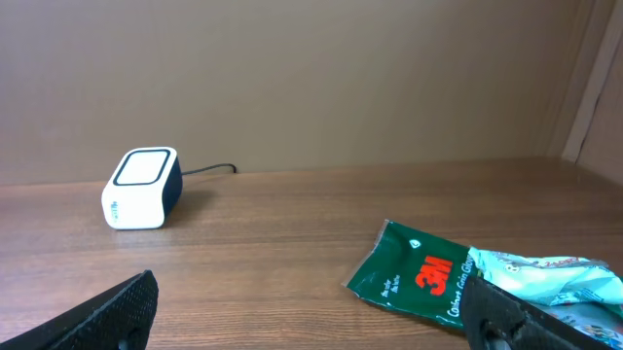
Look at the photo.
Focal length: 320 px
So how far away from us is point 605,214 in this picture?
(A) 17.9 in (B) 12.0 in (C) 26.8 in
A

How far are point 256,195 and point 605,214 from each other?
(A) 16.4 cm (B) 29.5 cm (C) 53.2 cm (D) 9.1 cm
C

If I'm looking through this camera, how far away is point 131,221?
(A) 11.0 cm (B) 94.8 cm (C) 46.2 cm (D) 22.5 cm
C

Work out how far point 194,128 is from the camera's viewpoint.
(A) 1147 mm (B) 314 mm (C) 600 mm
C

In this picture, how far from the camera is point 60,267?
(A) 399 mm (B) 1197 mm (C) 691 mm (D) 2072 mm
A

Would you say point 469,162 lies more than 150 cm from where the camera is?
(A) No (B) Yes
A

